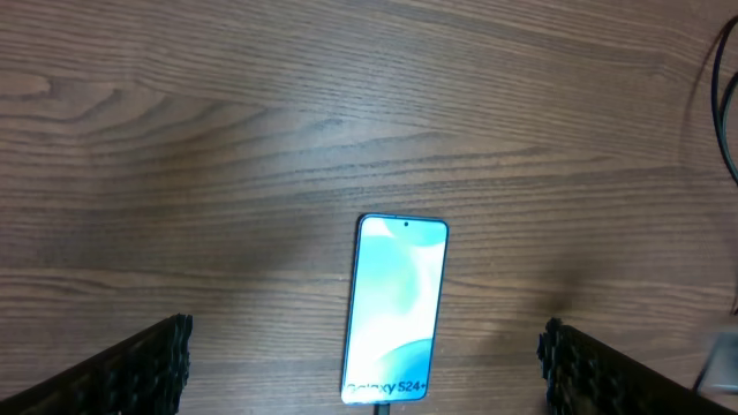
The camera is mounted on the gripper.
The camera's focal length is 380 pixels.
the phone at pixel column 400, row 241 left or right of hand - right
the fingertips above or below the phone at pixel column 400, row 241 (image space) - below
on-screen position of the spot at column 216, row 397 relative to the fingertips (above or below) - below
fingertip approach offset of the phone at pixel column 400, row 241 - 7.3 in
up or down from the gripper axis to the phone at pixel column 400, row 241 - down
